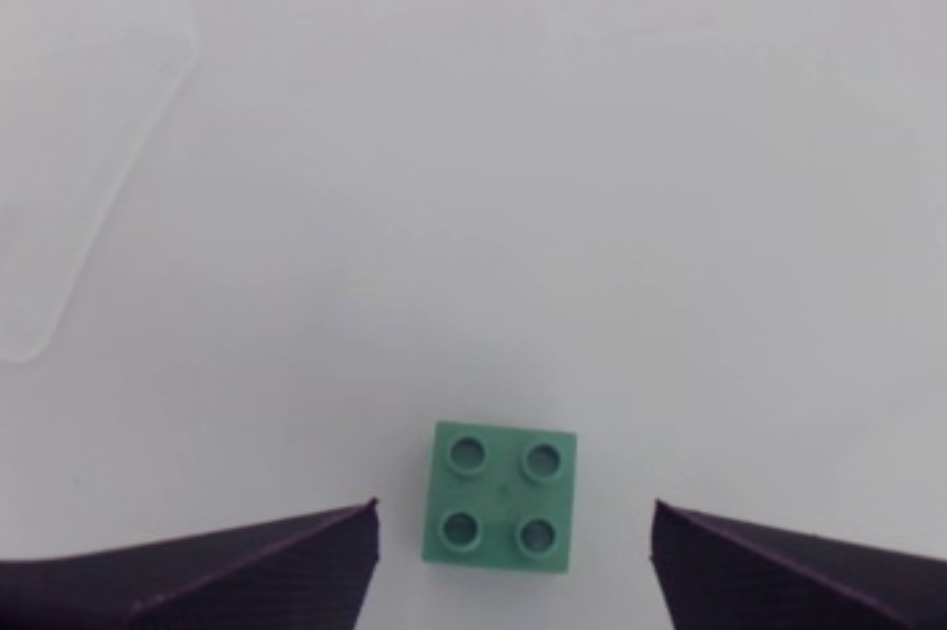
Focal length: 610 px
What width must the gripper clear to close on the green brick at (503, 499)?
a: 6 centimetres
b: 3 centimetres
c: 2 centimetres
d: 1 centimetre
b: 3 centimetres
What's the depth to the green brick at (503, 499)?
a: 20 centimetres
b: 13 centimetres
b: 13 centimetres
